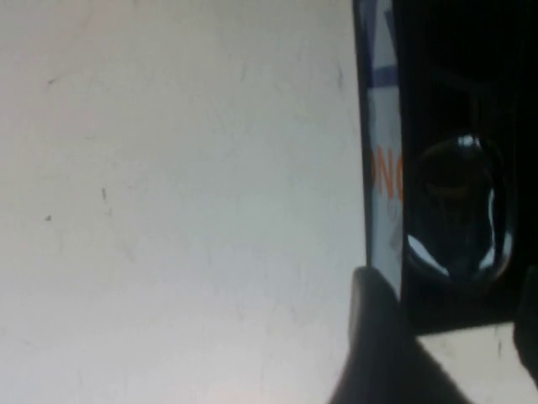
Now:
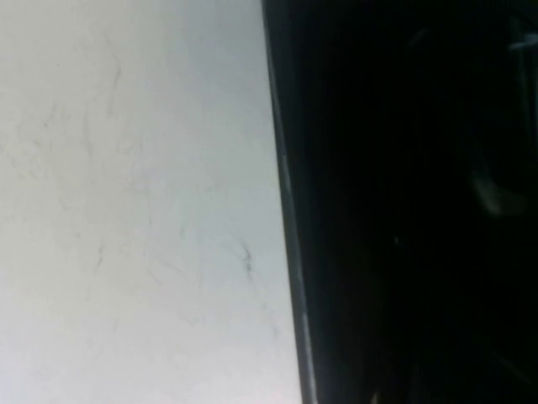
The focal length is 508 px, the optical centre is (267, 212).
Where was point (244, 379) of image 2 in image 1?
[333, 166]
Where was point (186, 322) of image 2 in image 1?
[299, 126]
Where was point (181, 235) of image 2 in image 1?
[302, 64]
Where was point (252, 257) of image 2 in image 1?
[346, 82]
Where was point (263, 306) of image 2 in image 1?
[350, 116]
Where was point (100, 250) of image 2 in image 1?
[246, 72]
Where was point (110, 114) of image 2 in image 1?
out of view
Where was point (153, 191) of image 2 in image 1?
[286, 32]
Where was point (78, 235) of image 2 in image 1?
[232, 60]
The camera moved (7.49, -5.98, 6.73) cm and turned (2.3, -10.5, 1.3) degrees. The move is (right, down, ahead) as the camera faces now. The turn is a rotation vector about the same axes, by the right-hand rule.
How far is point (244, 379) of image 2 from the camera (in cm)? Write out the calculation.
Same point in image 1: (333, 166)
Lens distortion: small
With the camera's turn undone = (333, 166) rotated by (-2.3, 10.5, -1.3) degrees = (430, 182)
Parallax in y = 182 − 379 = -197 px
Pixels from centre = 182 − 212 = -30 px
Depth = (focal length × move down − pixels from centre × move ahead) / parallax = (508 × (-5.98) − (-30) × 6.73) / (-197) = (-3037.84 − (-201.9)) / (-197) = -2835.94 / (-197) = 14.4 cm
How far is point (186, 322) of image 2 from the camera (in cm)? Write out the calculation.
Same point in image 1: (299, 126)
Lens distortion: small
With the camera's turn undone = (299, 126) rotated by (-2.3, 10.5, -1.3) degrees = (392, 143)
Parallax in x = 392 − 186 = 206 px
Pixels from centre = 392 − 267 = 125 px
Depth = (focal length × move right − pixels from centre × move ahead) / parallax = (508 × 7.49 − 125 × 6.73) / 206 = (3804.92 − 841.25) / 206 = 2963.67 / 206 = 14.4 cm
